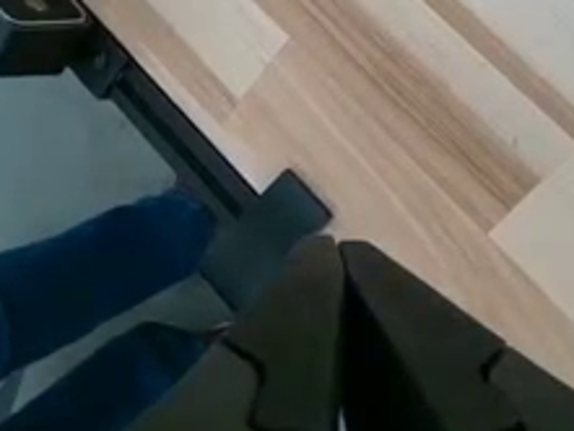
In this photo, of the spot at (450, 136) and the spot at (76, 115), the one closer to the camera is the spot at (450, 136).
In camera coordinates, the spot at (255, 58) has a depth of thirty-two centimetres.
Relative to the camera, the spot at (396, 11) sits at a depth of twenty-nine centimetres.
Between the spot at (494, 255) and the spot at (131, 242), the nearer to the camera turns out to be the spot at (494, 255).
By my estimate, the spot at (427, 266) is thirty centimetres from the camera.
Going straight from the spot at (427, 266) to the spot at (450, 136) covers five centimetres.
